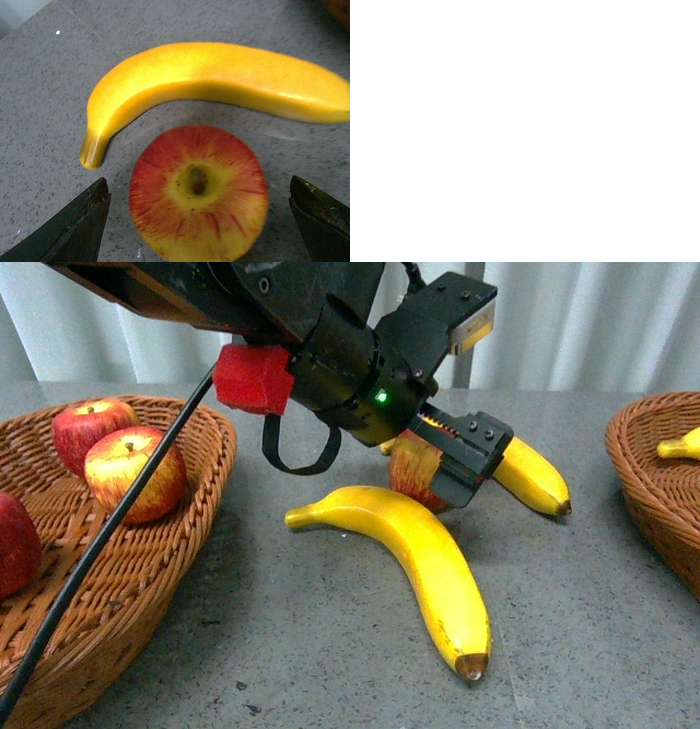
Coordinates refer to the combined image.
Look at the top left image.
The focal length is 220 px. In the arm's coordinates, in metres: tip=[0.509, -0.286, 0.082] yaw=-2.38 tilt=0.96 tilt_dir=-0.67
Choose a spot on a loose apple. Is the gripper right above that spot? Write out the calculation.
Loose apple: at (198, 191)
Going straight down, the gripper lands at: (194, 179)
Offset right in the picture ~ 0.002 m
Offset up in the picture ~ -0.006 m
Picture right, in the arm's axes = (cos(yaw), sin(yaw)) = (cos(-2.38), sin(-2.38)) = (-0.724, -0.690)
Picture up, in the arm's axes = (-sin(yaw), cos(yaw)) = (0.690, -0.724)
Move = offset right * picture right + offset up * picture up = 0.002 * (-0.724, -0.690) + (-0.006) * (0.690, -0.724) = (-0.006, 0.003) m
Target = tip + move = (0.509, -0.286) + (-0.006, 0.003) = (0.503, -0.283) m
Distance to move = sqrt((-0.006)**2 + 0.003**2) = 0.007 m
Lined up (within 0.02 m)? 0.007 < 0.02, so yes
